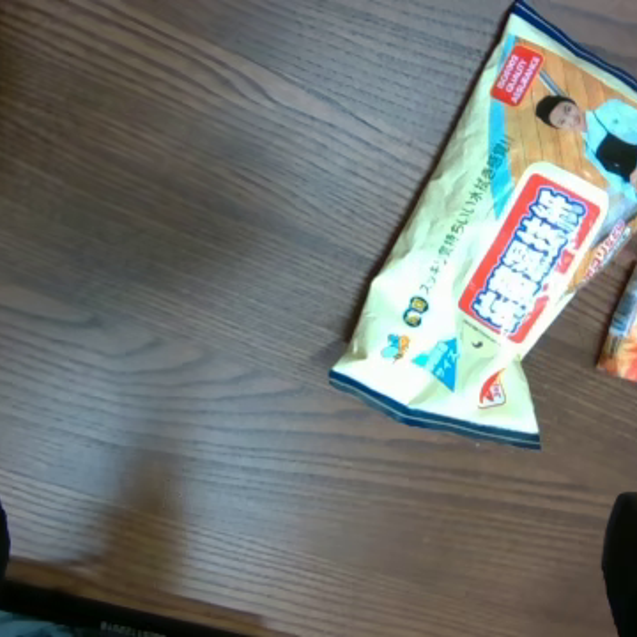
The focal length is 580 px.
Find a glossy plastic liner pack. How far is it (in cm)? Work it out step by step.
Position in the image: (568, 160)
Endpoints: (426, 426), (618, 72)
Apparent span = sqrt((618 - 426)^2 + (426 - 72)^2) = 403 px
Actual span ≈ 22.5 cm
Depth = focal length * actual span / apparent span = 580 * 22.5 / 403 = 32.4 cm
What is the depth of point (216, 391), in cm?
35.8
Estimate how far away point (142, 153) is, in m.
0.31
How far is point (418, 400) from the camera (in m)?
0.34
